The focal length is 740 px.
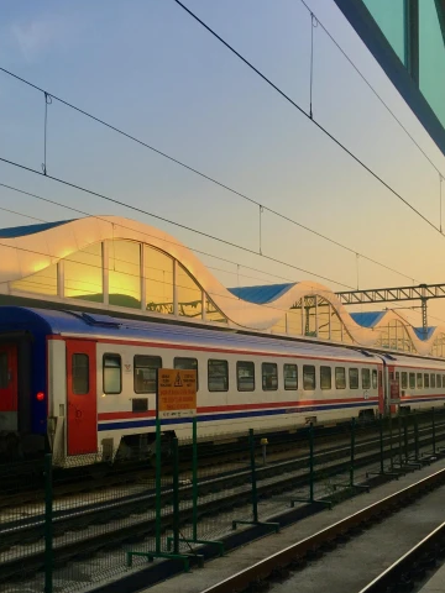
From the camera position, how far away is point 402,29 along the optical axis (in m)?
8.33

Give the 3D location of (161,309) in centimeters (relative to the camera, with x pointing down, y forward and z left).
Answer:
(78, 4238, 347)

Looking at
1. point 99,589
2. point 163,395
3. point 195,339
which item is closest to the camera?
point 99,589

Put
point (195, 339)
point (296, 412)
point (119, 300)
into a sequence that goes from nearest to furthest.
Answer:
point (195, 339), point (296, 412), point (119, 300)

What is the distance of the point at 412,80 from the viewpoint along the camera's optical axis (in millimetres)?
8517

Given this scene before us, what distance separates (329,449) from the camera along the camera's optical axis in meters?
22.1

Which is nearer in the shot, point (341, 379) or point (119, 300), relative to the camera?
point (341, 379)

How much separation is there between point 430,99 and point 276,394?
11.8 meters

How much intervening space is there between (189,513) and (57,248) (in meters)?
21.5

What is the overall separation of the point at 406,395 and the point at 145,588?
2508 cm

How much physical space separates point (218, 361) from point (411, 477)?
518 cm

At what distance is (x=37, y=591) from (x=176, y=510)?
1707mm

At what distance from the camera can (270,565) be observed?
298 inches

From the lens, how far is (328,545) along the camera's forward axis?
29.2 ft

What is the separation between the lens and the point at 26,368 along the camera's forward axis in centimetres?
1337

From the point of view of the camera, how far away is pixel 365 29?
7.44 meters

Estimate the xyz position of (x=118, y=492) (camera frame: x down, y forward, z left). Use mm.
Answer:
(3551, 13249, 1893)

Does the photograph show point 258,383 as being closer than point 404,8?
No

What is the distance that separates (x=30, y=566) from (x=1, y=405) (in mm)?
6505

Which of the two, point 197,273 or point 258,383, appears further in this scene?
point 197,273

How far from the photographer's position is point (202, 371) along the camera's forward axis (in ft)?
54.7

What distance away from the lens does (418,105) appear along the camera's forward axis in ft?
30.0

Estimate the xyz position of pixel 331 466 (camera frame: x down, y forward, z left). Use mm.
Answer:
(3805, 16154, -2444)
